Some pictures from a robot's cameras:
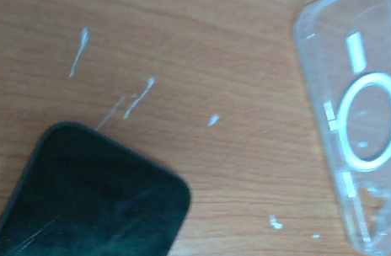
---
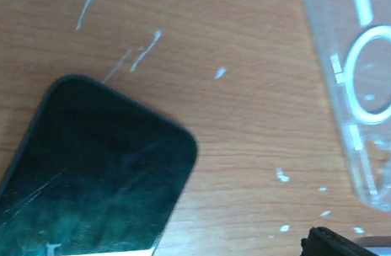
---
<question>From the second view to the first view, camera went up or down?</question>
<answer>up</answer>
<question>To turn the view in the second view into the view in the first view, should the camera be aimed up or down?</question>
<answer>up</answer>
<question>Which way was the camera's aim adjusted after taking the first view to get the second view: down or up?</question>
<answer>down</answer>
